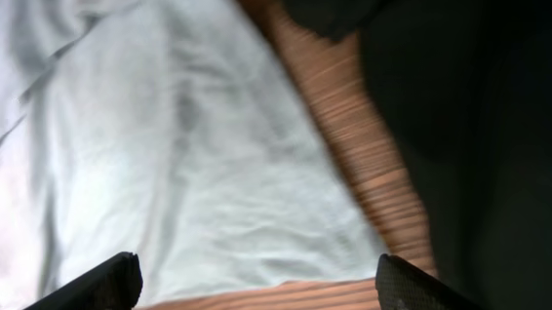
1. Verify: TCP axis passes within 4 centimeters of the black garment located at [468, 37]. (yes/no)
No
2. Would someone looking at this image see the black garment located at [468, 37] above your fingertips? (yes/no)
Yes
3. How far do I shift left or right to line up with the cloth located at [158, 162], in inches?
2.5 inches left
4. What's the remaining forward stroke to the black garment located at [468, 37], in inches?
1.2 inches
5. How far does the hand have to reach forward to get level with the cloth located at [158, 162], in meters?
0.106 meters
